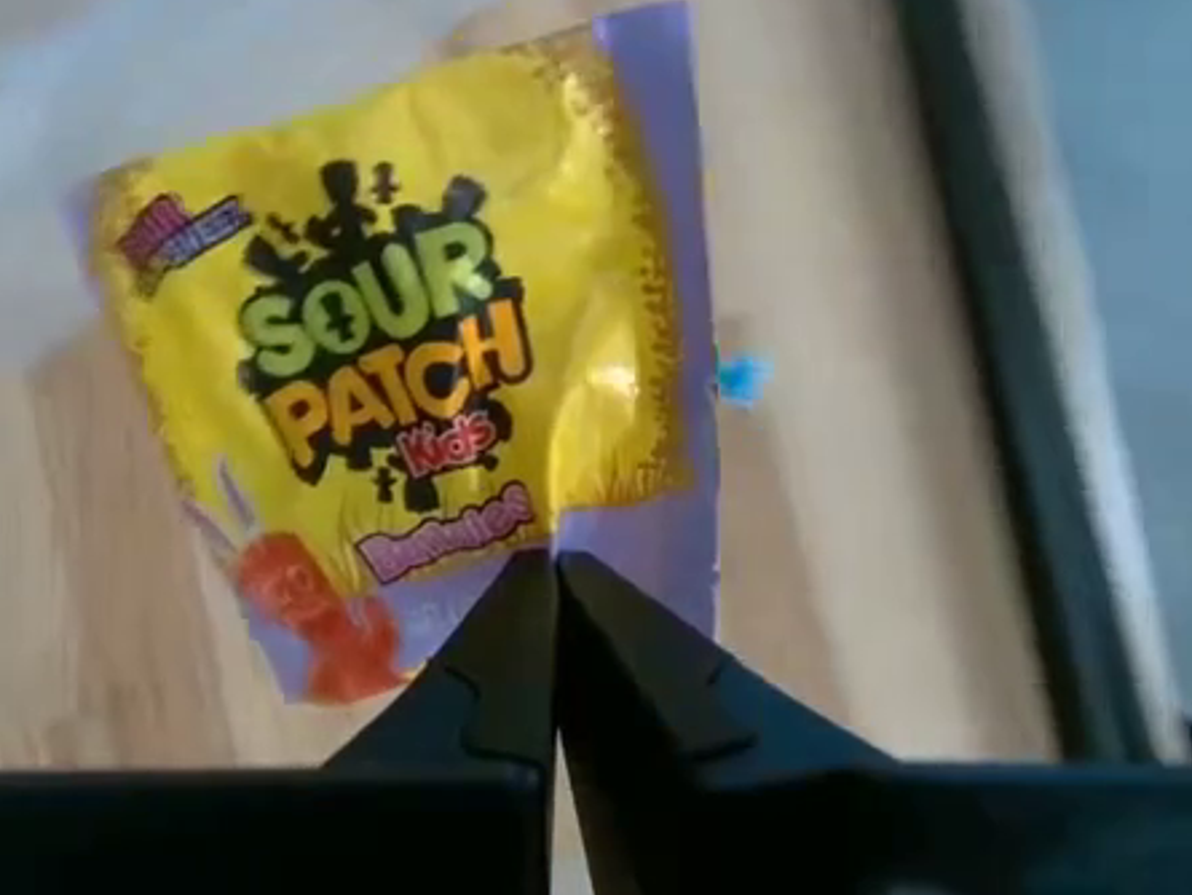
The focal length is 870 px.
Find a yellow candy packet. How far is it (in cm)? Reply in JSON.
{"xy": [389, 266], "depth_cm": 10.6}
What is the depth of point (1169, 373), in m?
0.29
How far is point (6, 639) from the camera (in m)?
0.23
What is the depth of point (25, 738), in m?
0.23
